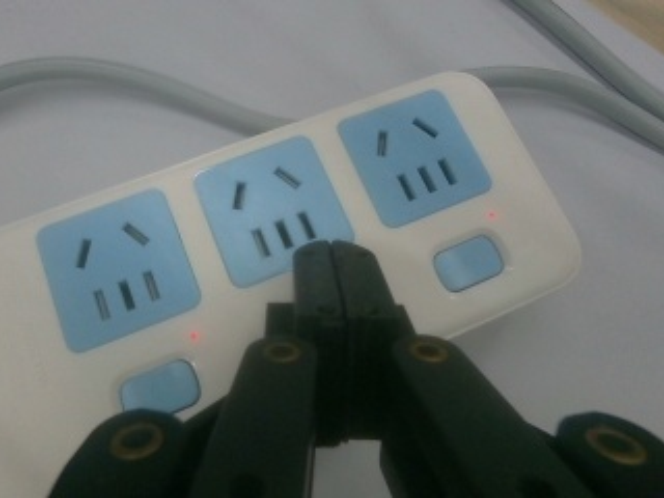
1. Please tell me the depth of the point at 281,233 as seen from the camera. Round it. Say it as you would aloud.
twelve centimetres
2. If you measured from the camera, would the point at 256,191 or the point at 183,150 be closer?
the point at 256,191
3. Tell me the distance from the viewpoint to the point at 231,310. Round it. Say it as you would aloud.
eleven centimetres
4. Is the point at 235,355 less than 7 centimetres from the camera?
no
